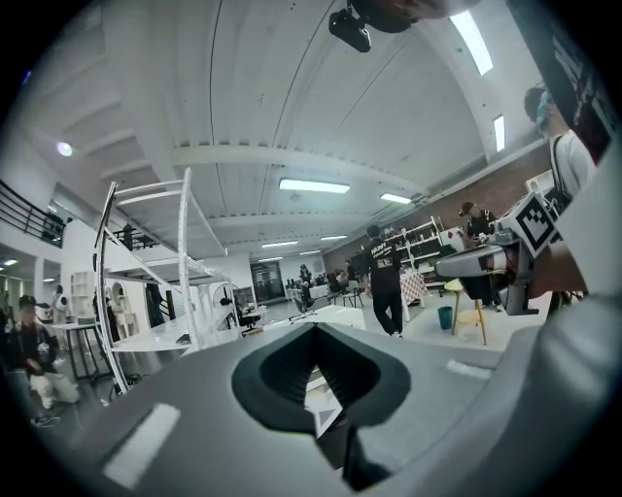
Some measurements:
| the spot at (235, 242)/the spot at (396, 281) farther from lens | spot at (235, 242) |
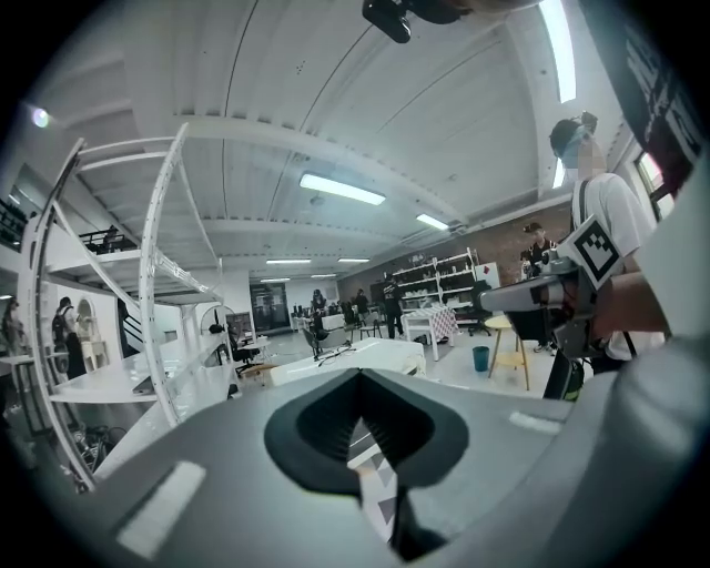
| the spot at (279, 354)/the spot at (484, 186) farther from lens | spot at (279, 354) |
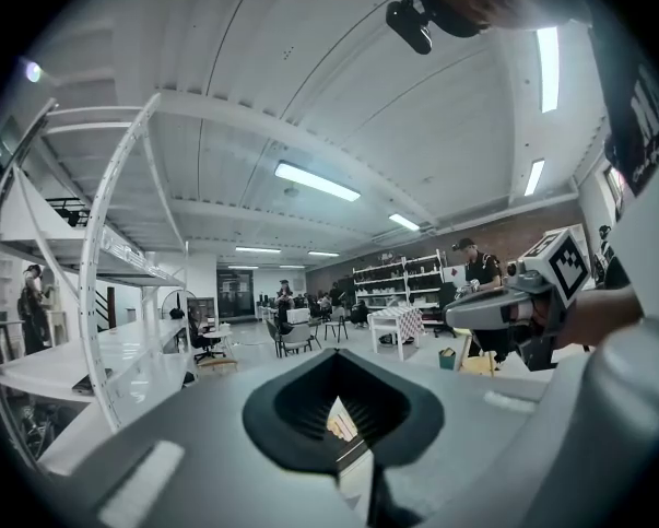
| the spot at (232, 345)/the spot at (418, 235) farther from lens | spot at (418, 235) |
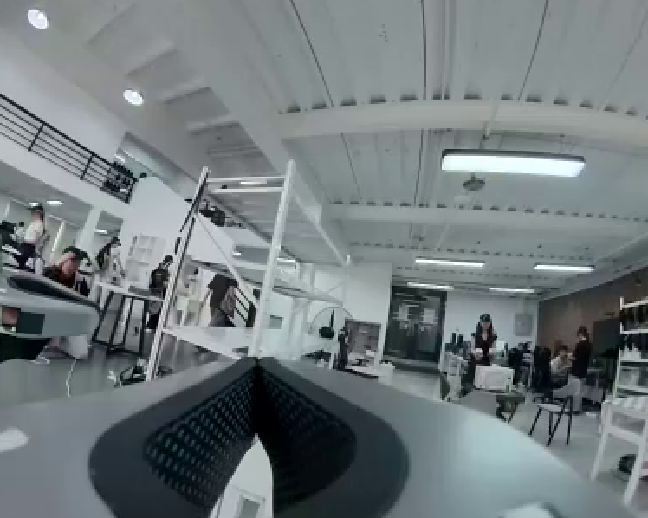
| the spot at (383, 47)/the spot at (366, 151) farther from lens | spot at (366, 151) |
